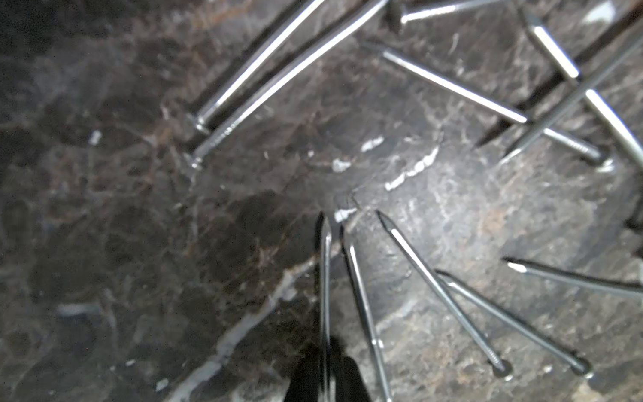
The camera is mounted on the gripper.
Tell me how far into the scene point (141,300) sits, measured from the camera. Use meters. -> around 0.082 meters
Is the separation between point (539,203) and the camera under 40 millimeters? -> no
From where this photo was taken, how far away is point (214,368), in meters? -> around 0.091 meters
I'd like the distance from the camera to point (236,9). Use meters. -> around 0.064 meters
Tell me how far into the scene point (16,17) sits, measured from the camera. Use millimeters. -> around 60 millimeters
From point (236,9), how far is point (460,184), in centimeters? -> around 7.0 centimeters
